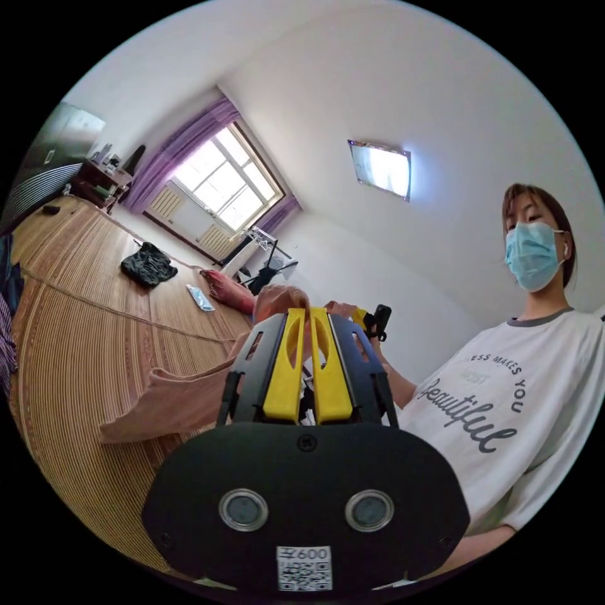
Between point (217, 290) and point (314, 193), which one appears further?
point (314, 193)

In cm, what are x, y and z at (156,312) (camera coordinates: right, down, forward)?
(-98.1, 2.4, 92.0)

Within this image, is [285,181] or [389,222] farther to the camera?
[285,181]

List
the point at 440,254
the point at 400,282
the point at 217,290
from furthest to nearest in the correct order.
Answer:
the point at 400,282
the point at 440,254
the point at 217,290

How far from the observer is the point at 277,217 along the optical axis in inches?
221.73

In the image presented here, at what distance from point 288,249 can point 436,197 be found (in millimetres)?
4444

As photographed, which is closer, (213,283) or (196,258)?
(213,283)

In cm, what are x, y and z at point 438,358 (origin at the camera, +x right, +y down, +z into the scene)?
(277.3, 103.7, 300.6)

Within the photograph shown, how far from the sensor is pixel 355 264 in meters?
4.401

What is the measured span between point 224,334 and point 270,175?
5091 millimetres

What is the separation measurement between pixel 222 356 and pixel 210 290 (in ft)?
2.989

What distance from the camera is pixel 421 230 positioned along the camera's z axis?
259.8cm

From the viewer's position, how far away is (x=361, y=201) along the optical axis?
322.3 centimetres

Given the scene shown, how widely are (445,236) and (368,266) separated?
6.975ft

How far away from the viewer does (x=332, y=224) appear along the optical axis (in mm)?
5030

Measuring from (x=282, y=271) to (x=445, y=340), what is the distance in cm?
407.3

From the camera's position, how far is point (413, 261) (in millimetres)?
3516

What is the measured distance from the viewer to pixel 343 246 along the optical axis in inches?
183.95

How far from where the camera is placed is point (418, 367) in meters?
3.156

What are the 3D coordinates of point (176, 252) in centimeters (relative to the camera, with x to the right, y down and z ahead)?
(-304.2, -131.7, 338.5)

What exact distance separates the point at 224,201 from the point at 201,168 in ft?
4.109

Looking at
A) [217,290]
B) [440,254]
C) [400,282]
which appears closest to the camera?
[217,290]

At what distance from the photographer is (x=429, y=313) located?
10.877 ft
